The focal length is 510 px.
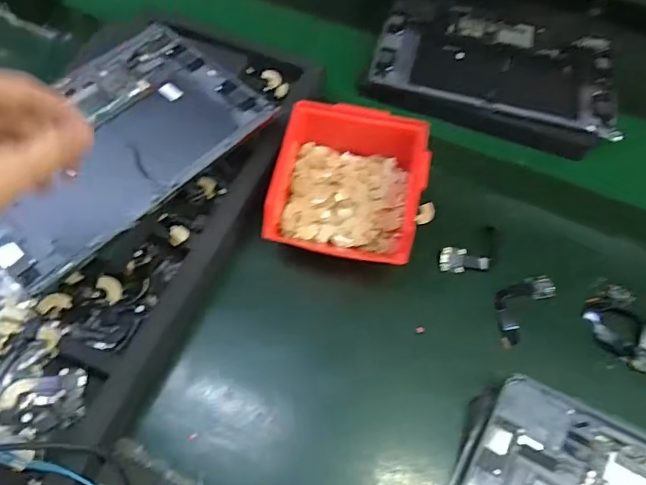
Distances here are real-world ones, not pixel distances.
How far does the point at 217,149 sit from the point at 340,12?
1.821 feet

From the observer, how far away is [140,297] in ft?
1.35

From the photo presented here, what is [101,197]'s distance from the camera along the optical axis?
1.354 ft

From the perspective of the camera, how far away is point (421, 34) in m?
0.59

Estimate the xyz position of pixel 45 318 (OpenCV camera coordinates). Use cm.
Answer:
(-22.2, 6.1, 40.0)

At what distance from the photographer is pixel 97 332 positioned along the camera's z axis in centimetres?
40.0

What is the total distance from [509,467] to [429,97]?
1.145ft

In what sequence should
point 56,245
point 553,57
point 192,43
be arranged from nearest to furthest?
point 56,245, point 192,43, point 553,57

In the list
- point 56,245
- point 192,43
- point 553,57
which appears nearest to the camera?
point 56,245

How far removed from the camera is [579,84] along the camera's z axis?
0.55m

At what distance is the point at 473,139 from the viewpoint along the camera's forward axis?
51.0 centimetres

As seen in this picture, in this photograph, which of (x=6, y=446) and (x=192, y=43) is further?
(x=192, y=43)

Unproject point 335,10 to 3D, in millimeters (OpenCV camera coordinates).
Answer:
(21, -396, 881)

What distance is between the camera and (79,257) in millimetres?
383

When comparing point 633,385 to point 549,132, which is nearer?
point 633,385

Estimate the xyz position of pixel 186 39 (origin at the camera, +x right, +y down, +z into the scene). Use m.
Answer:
(-0.134, -0.198, 0.500)

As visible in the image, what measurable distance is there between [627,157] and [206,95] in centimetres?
55.1

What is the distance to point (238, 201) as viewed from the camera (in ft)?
1.44

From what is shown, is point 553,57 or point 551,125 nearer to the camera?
point 551,125

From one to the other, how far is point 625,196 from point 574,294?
322mm

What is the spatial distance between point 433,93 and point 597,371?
0.30 m

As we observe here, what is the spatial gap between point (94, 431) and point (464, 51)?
51.9cm

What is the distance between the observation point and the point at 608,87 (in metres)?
0.55
